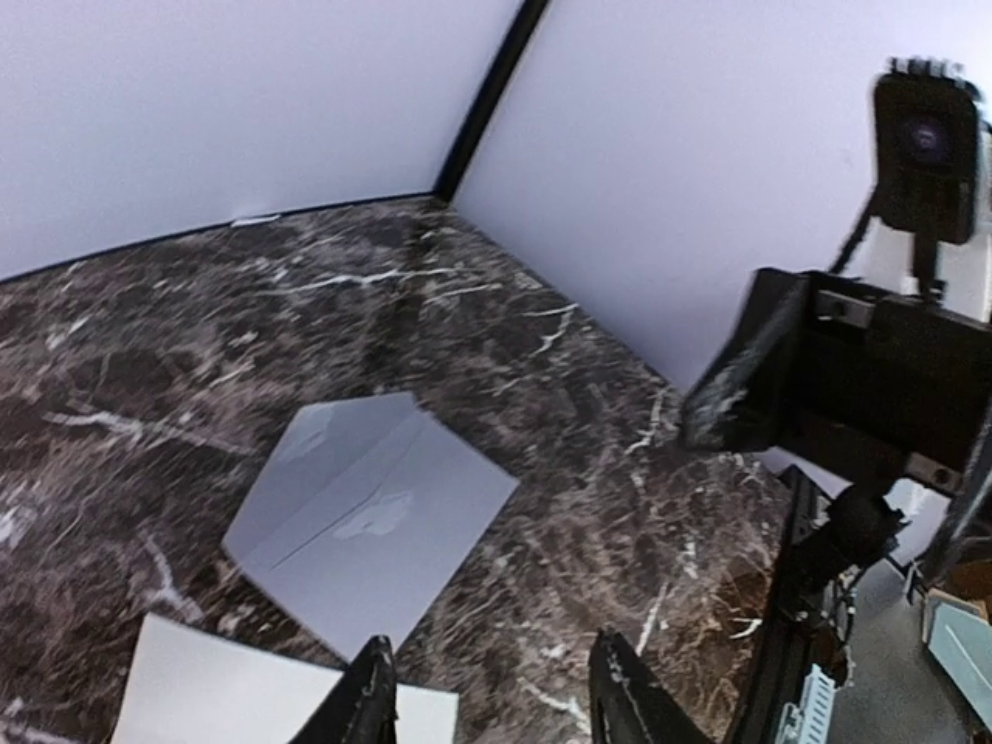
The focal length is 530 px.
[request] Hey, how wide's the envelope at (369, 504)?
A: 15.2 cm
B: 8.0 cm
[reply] A
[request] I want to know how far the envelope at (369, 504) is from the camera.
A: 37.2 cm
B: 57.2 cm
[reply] A
